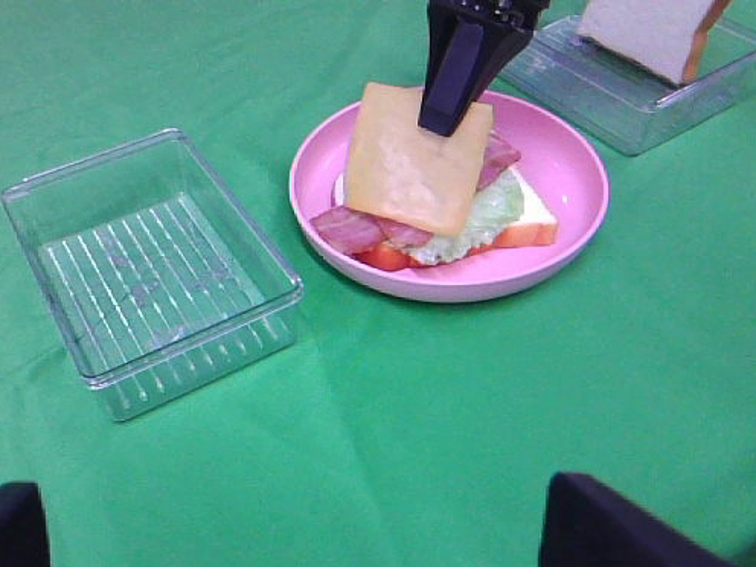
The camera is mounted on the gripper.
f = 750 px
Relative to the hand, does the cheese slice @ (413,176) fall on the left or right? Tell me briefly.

Right for the cheese slice @ (413,176).

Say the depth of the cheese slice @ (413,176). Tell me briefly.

Roughly 0.484 m.

